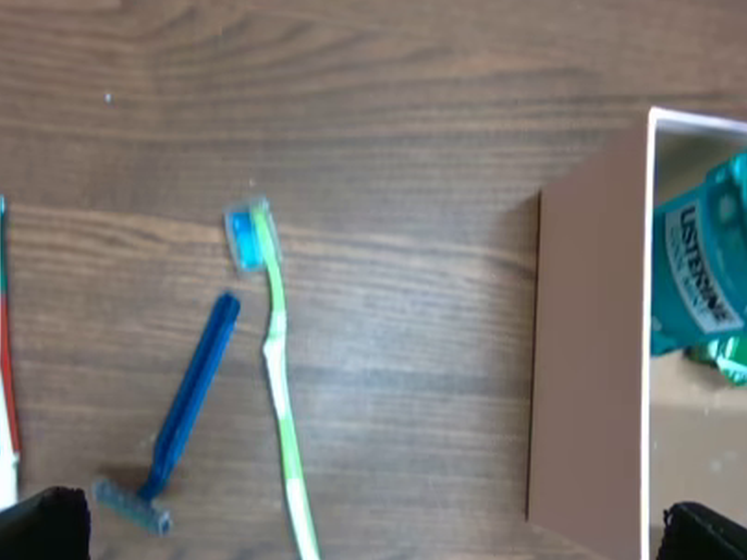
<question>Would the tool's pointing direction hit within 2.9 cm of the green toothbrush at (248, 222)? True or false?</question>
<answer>False</answer>
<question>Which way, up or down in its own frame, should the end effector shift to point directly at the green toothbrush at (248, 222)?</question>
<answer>Down</answer>
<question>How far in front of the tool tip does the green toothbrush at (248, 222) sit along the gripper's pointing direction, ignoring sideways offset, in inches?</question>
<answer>9 in</answer>
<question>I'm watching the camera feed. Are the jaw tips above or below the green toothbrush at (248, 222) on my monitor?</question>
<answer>Below</answer>
